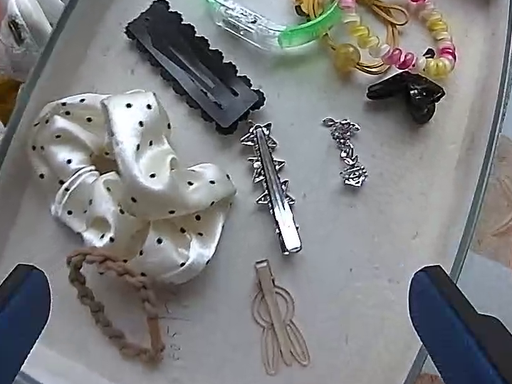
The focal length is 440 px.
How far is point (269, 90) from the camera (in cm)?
21.3
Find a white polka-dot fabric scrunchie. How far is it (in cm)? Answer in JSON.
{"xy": [95, 168], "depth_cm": 19.7}
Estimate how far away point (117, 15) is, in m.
0.229
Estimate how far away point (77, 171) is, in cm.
19.1
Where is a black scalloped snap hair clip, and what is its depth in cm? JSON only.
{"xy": [194, 69], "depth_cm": 21.3}
